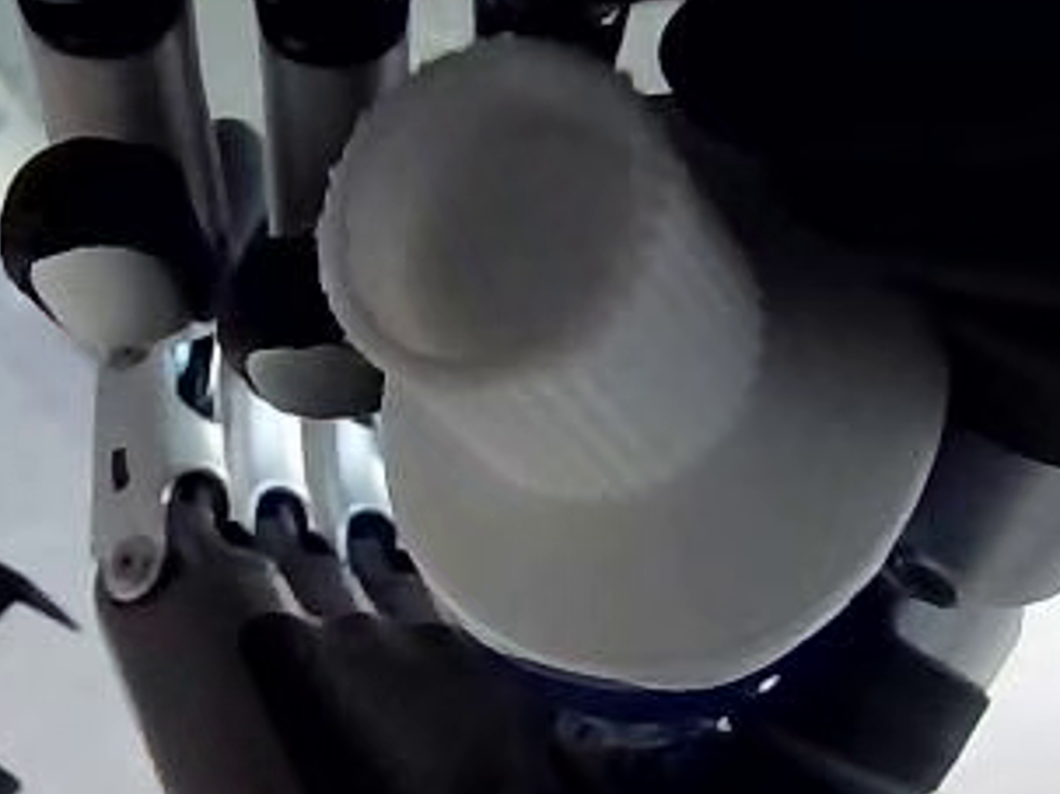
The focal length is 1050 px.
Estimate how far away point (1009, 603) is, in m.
0.10
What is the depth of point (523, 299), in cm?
7.8
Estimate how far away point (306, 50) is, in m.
0.10
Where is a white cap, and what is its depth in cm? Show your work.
Location: (624, 383)
Opposite edges: (339, 159), (844, 608)
Apparent span = sqrt((844 - 339)^2 + (608 - 159)^2) = 676 px
Physical span ≈ 5.5 cm
Distance = focal length * physical span / apparent span = 1050 * 5.5 / 676 = 8.5 cm
